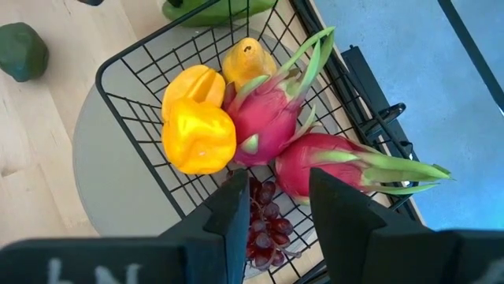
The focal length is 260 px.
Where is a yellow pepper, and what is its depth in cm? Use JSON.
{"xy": [197, 129], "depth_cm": 24.2}
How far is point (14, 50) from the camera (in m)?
0.32
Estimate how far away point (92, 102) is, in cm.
35.3
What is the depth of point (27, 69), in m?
0.33
